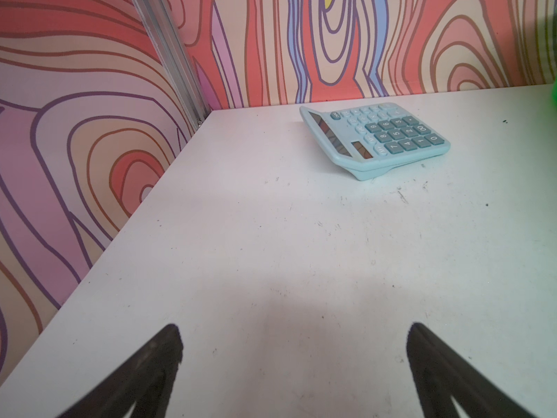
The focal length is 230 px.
the spot at pixel column 454, row 64 camera depth (centimeters) ... 34.1
the spot at pixel column 38, row 203 depth (from camera) (centimeters) ... 26.8
spatial distance the spot at pixel column 425, row 108 to the spot at pixel column 484, row 85 (centimeters) ... 13.3
